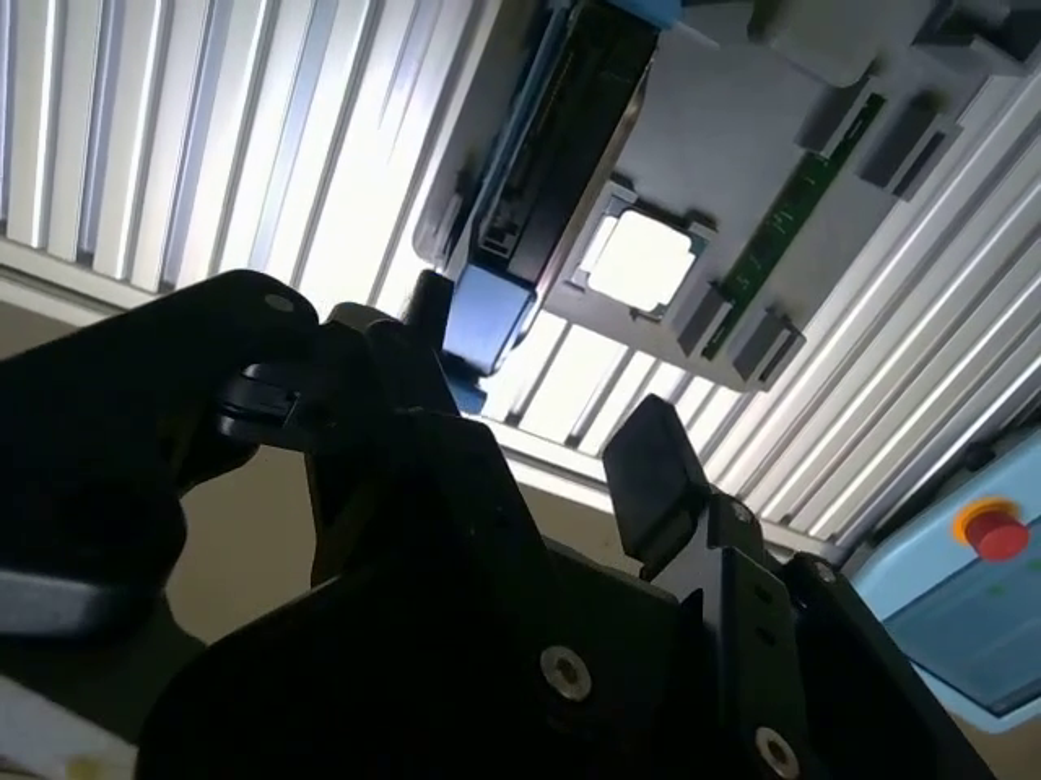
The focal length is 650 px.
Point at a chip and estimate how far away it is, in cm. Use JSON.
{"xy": [643, 259], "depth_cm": 30.1}
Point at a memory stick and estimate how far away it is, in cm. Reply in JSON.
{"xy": [797, 205], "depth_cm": 28.6}
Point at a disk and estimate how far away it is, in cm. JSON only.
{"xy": [553, 147], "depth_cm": 15.4}
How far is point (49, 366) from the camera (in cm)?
7.2
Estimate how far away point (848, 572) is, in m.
0.43
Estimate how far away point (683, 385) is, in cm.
36.0
